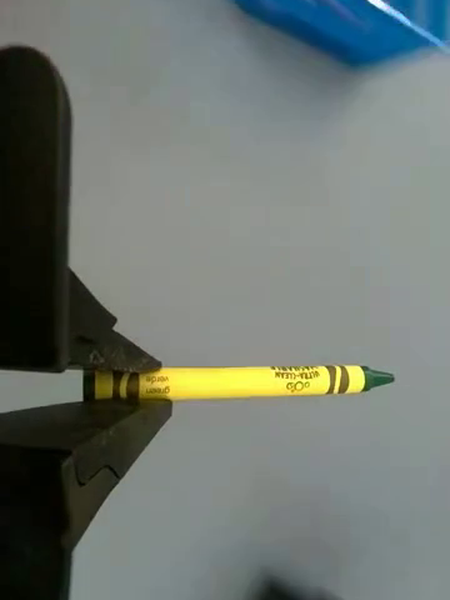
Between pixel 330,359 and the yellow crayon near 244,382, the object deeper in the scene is pixel 330,359.
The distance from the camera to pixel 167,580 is 21 cm.
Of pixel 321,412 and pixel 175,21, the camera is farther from pixel 321,412.
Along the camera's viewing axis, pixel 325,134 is 29 cm out.
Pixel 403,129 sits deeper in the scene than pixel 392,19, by 9 cm.
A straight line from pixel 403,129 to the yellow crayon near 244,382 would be 31 cm long.
